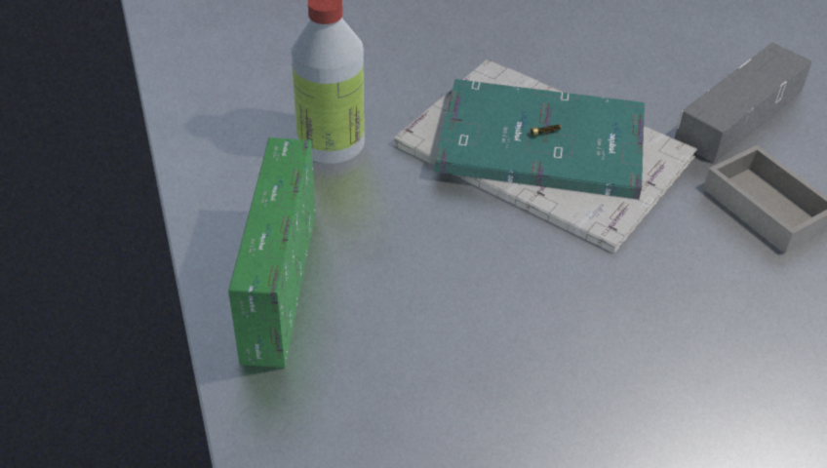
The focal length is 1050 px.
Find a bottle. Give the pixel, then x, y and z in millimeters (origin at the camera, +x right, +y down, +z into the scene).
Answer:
[329,84], at (-75, -133, 930)

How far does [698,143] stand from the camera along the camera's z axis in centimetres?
100.8

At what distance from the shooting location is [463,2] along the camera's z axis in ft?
3.94

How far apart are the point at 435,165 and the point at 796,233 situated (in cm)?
32.3

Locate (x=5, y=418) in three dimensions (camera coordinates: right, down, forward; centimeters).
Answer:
(-66.0, 29.9, 170.0)

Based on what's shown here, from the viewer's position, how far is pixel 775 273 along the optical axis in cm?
90.5

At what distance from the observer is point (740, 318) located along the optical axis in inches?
34.17

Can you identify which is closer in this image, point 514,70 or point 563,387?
point 563,387

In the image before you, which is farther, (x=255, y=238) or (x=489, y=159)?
(x=489, y=159)

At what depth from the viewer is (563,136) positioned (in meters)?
0.99

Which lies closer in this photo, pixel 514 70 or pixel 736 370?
pixel 736 370

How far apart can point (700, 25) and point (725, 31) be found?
1.08 inches

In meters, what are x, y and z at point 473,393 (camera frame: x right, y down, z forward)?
(0.046, 0.122, 0.807)

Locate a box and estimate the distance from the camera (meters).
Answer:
(273, 253), 0.787 meters

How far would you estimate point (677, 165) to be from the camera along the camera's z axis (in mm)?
990

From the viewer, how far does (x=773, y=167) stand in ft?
3.20

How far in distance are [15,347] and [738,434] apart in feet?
4.52

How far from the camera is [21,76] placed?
2.35 m

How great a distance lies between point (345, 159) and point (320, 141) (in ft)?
0.11
